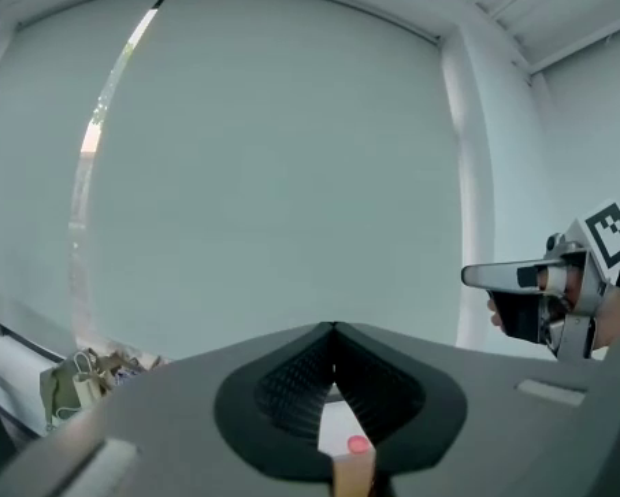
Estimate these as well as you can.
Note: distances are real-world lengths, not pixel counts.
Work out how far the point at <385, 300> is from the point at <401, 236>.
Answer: 28.4 centimetres
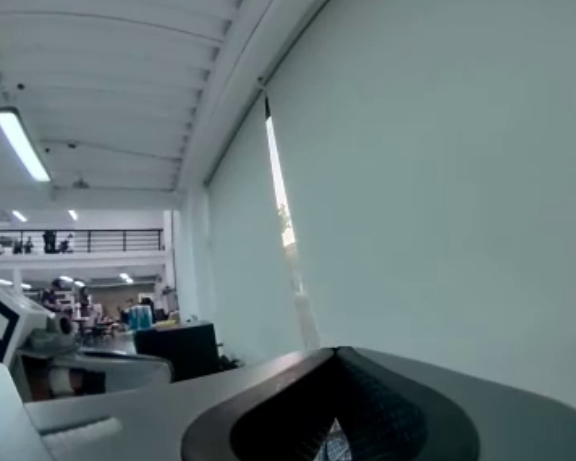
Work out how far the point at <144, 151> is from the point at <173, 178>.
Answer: 79.1 centimetres
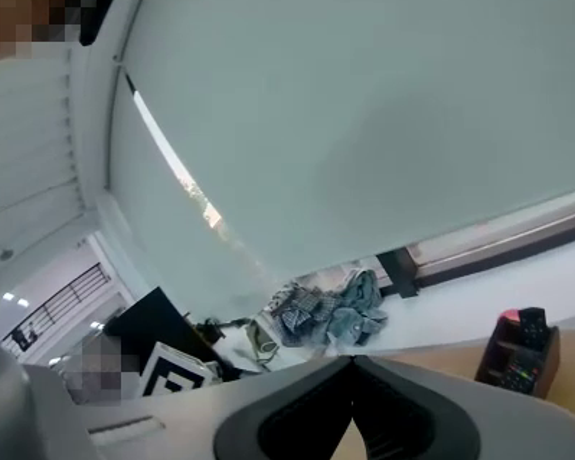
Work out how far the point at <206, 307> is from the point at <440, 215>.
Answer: 224.2 centimetres
